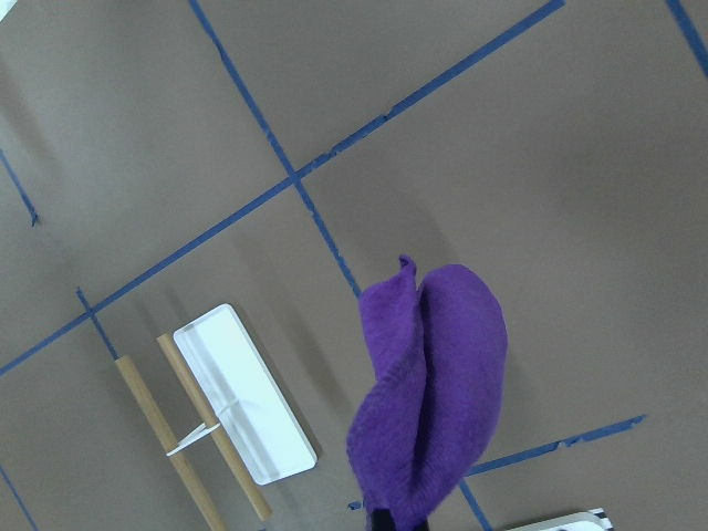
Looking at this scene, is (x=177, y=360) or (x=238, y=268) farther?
(x=238, y=268)

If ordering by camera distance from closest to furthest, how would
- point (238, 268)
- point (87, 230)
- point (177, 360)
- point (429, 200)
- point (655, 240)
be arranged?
point (655, 240) → point (429, 200) → point (177, 360) → point (238, 268) → point (87, 230)

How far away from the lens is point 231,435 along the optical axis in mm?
714

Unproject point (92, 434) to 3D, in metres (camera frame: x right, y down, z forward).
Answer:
(-0.425, 0.275, 0.824)

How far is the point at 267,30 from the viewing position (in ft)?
1.87

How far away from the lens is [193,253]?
2.206 ft

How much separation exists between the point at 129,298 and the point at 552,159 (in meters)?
0.58

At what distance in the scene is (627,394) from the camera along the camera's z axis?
0.52m

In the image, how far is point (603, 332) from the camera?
51.2 centimetres

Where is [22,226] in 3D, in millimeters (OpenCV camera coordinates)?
(-506, -57, 775)

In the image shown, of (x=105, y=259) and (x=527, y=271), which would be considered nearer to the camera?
(x=527, y=271)

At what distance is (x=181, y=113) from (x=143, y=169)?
9.8 centimetres

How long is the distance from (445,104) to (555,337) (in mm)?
265

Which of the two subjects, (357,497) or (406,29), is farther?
(357,497)

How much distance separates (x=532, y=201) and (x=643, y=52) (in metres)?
0.16

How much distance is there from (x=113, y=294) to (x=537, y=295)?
0.58 m

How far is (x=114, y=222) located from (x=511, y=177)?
52.9 centimetres

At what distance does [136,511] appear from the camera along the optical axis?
82.7cm

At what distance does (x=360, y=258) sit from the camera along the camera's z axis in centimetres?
58.9

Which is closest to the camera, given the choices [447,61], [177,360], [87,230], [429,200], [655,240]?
[655,240]

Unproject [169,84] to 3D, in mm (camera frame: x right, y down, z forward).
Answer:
(-228, -220, 628)

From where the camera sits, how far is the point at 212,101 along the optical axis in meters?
0.61

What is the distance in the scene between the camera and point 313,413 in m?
0.66
